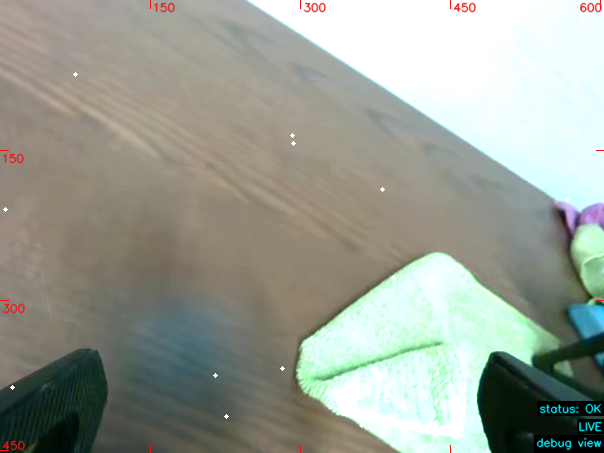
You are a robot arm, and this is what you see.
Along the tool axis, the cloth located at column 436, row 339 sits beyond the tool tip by 8 inches.
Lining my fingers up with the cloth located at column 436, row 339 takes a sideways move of 5 inches right.
